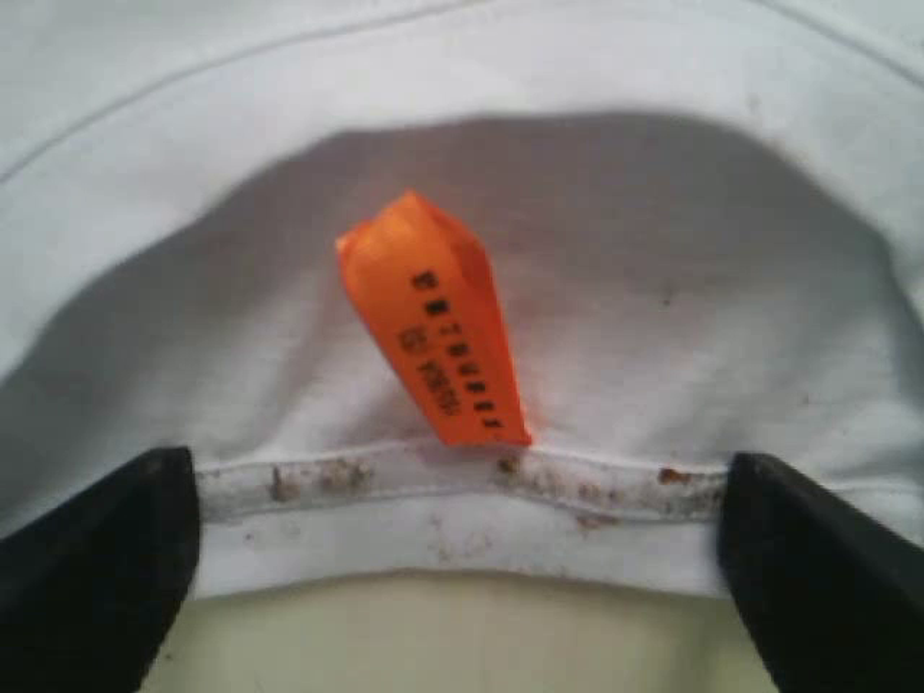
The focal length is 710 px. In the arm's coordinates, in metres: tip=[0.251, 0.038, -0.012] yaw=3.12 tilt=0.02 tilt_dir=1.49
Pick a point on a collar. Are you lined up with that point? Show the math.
Collar: at (462, 484)
Going straight down, the gripper lands at: (468, 503)
Error right in the image ≈ -0.001 m
Error up in the image ≈ 0.004 m
Image right, in the arm's axes = (cos(yaw), sin(yaw)) = (cos(3.12), sin(3.12)) = (-1.000, 0.022)
Image up, in the arm's axes = (-sin(yaw), cos(yaw)) = (-0.022, -1.000)
Move = error right × image right + error up × image up = -0.001 × (-1.000, 0.022) + 0.004 × (-0.022, -1.000) = (0.001, -0.004) m
Target = tip + move = (0.251, 0.038) + (0.001, -0.004) = (0.252, 0.034) m
Distance to move = √(0.001² + (-0.004)²) = 0.004 m
Lined up (within 0.02 m)? 0.004 < 0.02, so yes
